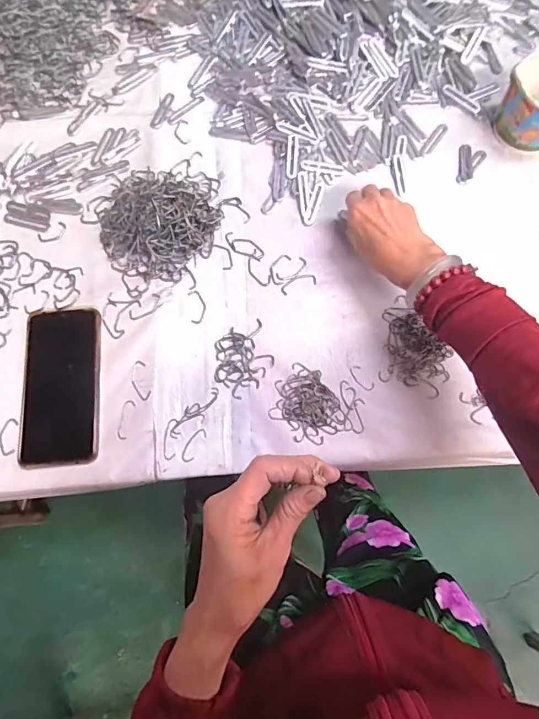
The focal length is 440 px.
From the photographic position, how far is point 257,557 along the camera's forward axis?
0.27 metres

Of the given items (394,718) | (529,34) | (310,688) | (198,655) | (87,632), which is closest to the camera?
(394,718)

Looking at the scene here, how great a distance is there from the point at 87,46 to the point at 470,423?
69.8cm

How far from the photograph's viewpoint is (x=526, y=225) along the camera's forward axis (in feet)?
1.77

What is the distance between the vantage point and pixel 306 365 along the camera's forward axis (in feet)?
1.58

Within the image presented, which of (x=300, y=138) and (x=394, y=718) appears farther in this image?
(x=300, y=138)

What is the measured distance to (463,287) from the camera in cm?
38.4

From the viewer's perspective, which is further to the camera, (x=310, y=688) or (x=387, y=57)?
(x=387, y=57)

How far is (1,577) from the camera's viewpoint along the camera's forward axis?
1149mm

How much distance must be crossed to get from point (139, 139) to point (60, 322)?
10.28 inches

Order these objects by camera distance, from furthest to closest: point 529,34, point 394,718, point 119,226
point 529,34
point 119,226
point 394,718

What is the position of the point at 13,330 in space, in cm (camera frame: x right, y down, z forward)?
(-28.7, -3.2, 49.0)

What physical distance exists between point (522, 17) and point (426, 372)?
0.55 metres

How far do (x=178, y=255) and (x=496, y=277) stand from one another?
1.288 ft

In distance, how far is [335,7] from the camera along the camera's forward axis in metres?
0.57

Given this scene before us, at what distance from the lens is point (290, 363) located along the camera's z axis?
0.48 meters

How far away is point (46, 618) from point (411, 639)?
1.12m

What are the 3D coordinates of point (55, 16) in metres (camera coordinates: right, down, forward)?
(-0.298, -0.479, 0.610)

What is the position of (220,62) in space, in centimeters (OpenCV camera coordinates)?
(-6.7, -40.5, 59.6)

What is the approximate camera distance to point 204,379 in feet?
1.57

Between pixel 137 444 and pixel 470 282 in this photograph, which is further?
pixel 137 444

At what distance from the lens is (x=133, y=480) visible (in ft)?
1.48

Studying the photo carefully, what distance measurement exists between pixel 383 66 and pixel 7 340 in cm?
58.6
